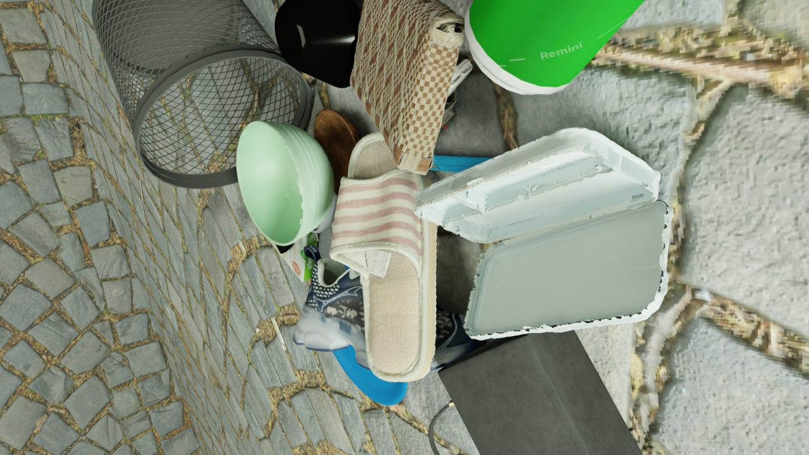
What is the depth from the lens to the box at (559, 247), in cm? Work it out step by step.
Edge pixels: (414, 211), (672, 211)
True size across the view ≈ 19.8 cm
Size in the image = 672 - 414 = 258 px
Focal length ≈ 580 px
Distance = focal length · true size / size in the image = 580 · 19.8 / 258 = 44.5 cm
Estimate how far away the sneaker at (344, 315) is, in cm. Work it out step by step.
Edge pixels: (314, 266), (482, 345)
True size across the view ≈ 21.7 cm
Size in the image = √((482 - 314)² + (345 - 266)²) = 186 px
Distance = focal length · true size / size in the image = 580 · 21.7 / 186 = 67.7 cm
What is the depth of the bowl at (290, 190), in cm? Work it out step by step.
Edge pixels: (282, 123), (282, 245)
True size across the view ≈ 15.0 cm
Size in the image = 245 - 123 = 122 px
Distance = focal length · true size / size in the image = 580 · 15.0 / 122 = 71.3 cm
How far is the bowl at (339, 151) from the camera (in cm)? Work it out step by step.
Edge pixels: (323, 109), (336, 193)
True size across the view ≈ 10.3 cm
Size in the image = √((336 - 323)² + (193 - 109)²) = 85 px
Distance = focal length · true size / size in the image = 580 · 10.3 / 85 = 70.3 cm
